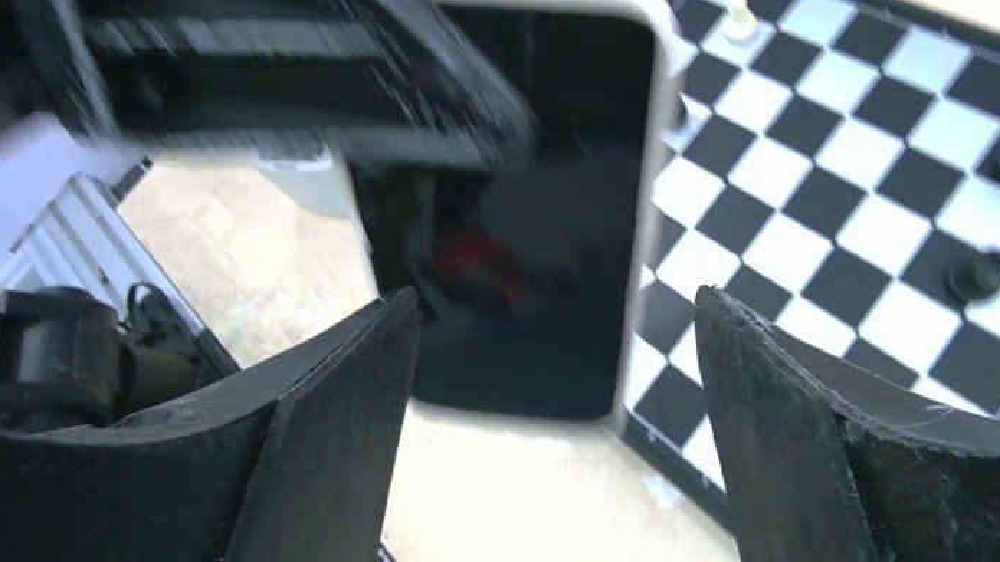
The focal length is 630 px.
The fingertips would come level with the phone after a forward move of 2.1 centimetres.
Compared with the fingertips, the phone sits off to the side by 0.9 centimetres to the left.
